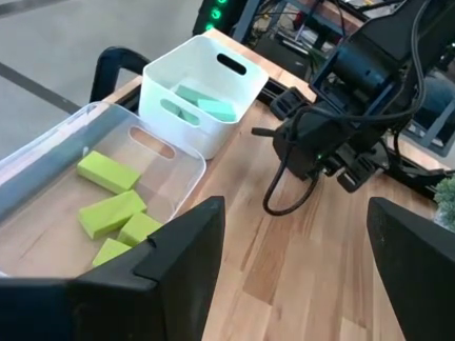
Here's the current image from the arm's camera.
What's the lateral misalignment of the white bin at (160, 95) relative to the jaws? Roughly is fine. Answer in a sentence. The left/right gap between the gripper fingers and the white bin at (160, 95) measures 0.15 m left.
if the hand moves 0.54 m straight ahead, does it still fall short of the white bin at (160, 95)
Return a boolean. False
